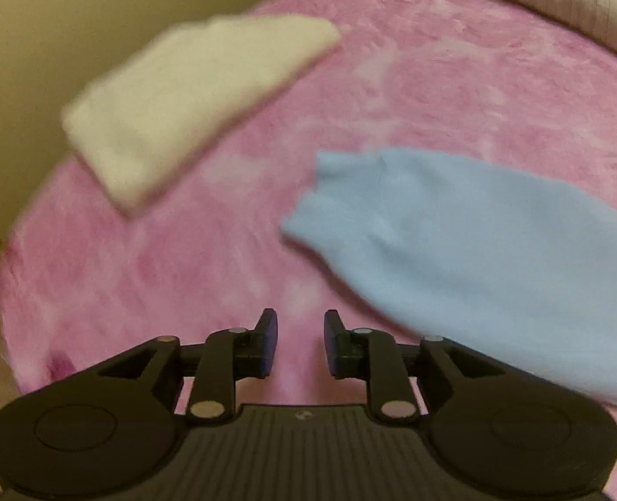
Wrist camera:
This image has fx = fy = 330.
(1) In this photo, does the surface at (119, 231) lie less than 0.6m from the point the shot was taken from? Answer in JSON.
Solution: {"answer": true}
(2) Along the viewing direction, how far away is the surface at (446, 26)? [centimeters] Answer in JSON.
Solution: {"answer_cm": 34.4}
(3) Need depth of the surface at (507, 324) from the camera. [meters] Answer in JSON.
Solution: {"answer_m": 0.189}
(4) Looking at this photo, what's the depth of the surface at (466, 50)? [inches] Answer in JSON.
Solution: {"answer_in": 12.4}
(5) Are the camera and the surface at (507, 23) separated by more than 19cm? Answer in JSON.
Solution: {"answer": true}
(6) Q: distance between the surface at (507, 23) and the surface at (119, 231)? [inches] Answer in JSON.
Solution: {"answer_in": 22.9}
